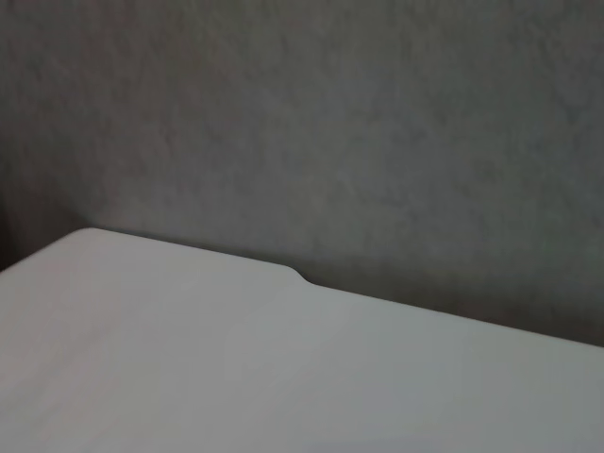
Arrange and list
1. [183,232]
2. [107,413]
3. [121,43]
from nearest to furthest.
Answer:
[107,413] < [121,43] < [183,232]

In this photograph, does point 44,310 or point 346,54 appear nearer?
point 346,54

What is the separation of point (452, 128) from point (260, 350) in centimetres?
26.8

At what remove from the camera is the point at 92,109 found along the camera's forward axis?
678 mm

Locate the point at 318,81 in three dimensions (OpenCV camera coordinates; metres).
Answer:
(0.009, -0.133, 0.520)

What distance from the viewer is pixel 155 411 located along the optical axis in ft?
1.595

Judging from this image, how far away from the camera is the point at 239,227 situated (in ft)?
2.233

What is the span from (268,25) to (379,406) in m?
0.340

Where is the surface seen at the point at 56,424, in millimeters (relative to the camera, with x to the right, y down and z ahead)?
(-213, 166, 488)

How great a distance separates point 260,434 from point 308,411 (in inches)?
1.66

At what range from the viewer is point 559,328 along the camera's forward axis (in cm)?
54.7

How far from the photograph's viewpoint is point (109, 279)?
70.5 centimetres

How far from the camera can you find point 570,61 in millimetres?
418

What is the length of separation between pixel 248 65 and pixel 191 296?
0.866ft

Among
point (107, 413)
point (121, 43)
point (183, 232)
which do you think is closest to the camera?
point (107, 413)

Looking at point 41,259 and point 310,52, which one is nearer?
point 310,52

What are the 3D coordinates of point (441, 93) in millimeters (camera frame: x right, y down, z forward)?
(110, -111, 474)

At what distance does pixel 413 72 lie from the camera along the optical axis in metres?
0.475

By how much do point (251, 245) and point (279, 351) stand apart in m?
0.184

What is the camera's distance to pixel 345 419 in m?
0.450

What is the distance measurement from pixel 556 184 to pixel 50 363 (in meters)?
0.495

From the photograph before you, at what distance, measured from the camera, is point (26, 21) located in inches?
25.50

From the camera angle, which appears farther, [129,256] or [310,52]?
[129,256]
